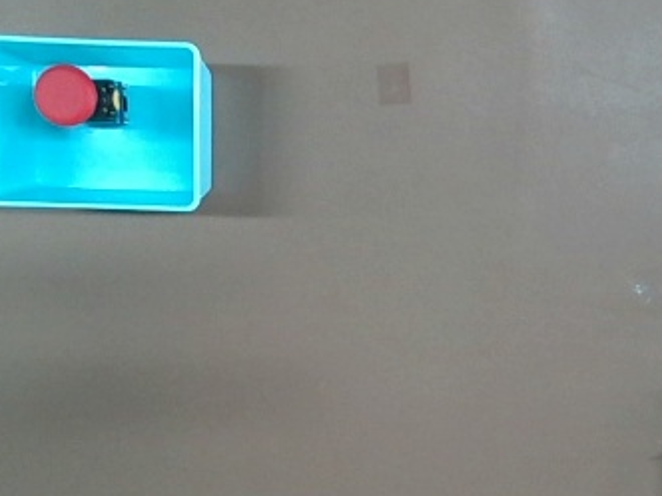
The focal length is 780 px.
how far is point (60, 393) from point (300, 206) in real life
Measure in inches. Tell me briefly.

9.3 in

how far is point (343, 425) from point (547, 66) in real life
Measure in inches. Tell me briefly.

12.4 in

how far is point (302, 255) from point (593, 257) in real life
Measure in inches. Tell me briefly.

8.8 in

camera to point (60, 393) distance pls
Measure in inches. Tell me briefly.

About 24.1 in.

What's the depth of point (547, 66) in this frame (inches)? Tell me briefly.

About 22.2 in from the camera.

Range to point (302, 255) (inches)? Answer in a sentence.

Its depth is about 23.2 in.

